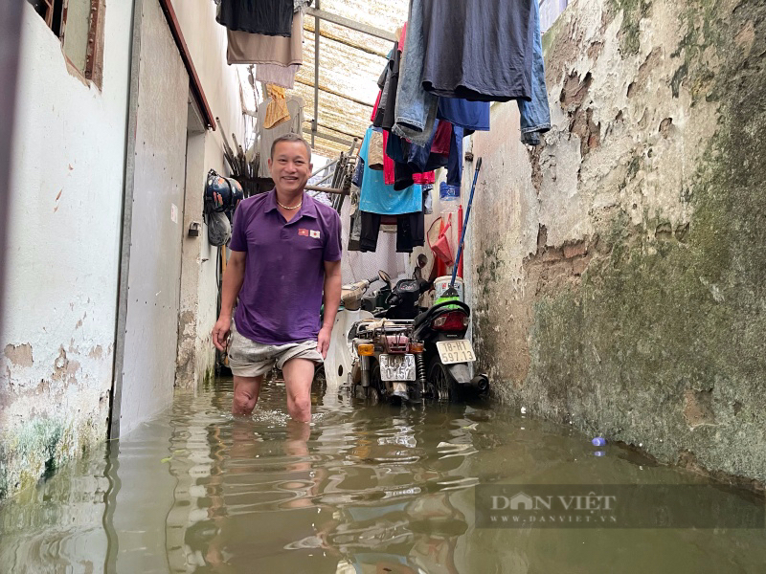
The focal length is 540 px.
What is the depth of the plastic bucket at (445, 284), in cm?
590.6
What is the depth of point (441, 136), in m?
4.750
